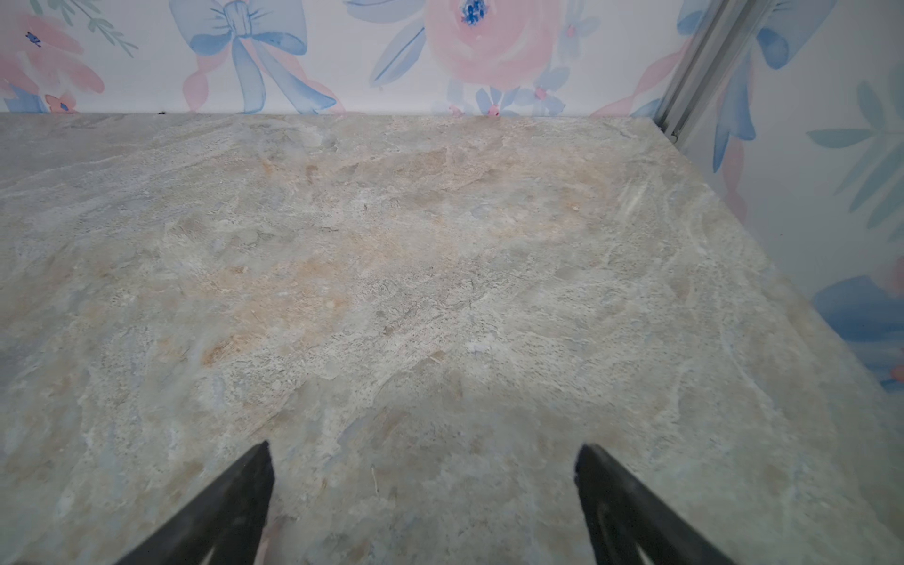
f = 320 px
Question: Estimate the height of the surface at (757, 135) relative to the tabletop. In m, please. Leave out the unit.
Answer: 0.029

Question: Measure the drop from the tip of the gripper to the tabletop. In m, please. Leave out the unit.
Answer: 0.061

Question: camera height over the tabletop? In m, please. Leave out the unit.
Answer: 0.167

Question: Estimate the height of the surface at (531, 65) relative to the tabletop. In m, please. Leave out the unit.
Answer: 0.038

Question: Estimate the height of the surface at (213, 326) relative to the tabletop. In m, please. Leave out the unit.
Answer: 0.000

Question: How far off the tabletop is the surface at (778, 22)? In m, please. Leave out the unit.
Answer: 0.091

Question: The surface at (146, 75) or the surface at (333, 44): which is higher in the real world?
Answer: surface at (333, 44)

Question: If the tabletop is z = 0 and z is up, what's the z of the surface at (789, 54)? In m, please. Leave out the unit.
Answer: 0.078

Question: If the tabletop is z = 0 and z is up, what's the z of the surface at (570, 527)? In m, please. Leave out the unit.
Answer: 0.000

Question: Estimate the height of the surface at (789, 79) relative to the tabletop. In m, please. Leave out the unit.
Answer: 0.067

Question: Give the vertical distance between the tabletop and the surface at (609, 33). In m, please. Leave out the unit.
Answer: 0.066

